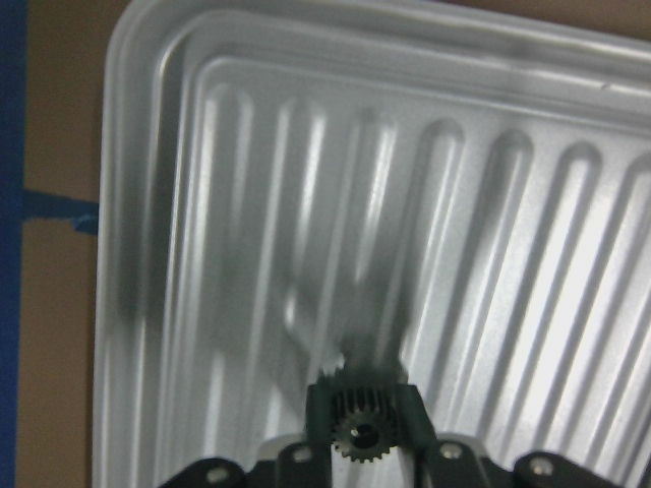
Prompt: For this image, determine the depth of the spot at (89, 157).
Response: 13.7 centimetres

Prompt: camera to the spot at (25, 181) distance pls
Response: 13.9 centimetres

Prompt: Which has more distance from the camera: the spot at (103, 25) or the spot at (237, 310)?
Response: The spot at (237, 310)

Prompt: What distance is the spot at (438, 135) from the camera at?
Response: 13.5 centimetres

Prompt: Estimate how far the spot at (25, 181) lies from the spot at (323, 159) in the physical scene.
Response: 8.8 centimetres

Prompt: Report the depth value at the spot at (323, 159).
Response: 13.7 centimetres

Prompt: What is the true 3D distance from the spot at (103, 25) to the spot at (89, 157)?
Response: 3.6 centimetres

